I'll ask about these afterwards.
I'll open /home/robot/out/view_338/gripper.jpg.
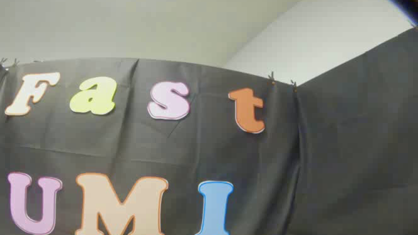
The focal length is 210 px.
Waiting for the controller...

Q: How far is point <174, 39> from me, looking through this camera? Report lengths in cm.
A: 222.0
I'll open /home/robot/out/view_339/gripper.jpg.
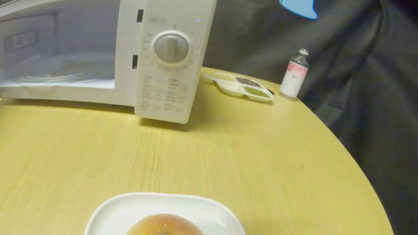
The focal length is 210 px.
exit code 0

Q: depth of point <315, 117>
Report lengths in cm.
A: 56.2
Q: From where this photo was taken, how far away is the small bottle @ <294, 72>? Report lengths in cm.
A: 57.8
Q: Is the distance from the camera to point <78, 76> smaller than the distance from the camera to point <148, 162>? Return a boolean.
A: false
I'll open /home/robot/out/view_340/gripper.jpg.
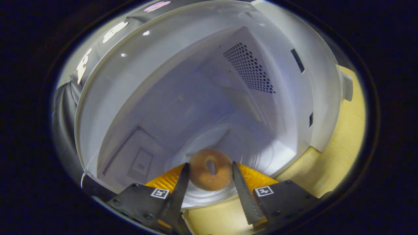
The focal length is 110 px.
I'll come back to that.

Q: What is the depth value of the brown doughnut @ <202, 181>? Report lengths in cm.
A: 10.8
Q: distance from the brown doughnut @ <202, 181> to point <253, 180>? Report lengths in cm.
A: 6.1
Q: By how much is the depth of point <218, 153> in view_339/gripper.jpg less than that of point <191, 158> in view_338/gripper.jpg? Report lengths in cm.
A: 54.4
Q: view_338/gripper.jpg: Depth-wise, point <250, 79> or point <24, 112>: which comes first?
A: point <24, 112>
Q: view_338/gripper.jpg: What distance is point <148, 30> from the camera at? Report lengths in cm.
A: 204.0
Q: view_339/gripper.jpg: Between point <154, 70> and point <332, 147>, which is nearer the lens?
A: point <154, 70>
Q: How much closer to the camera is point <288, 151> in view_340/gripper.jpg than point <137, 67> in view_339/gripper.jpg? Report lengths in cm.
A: 14.9
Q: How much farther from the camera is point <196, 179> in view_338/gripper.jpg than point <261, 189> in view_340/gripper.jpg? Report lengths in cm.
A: 72.9
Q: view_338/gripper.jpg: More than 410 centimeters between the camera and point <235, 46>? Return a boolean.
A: false
